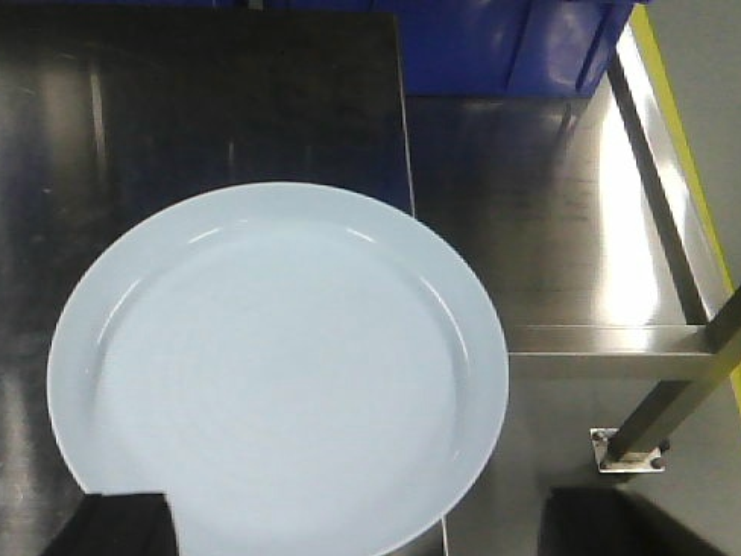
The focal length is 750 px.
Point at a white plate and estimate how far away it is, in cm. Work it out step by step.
Pixel: (278, 357)
Opposite edges: (107, 252), (454, 502)
Size in pixels = √((454 - 107)² + (502 - 252)²) = 428 px
True size ≈ 18.3 cm
Distance from the camera = focal length × true size / size in pixels = 750 × 18.3 / 428 = 32.1 cm
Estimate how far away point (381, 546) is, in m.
0.272
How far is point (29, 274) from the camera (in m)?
0.344
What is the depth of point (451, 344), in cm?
33.2
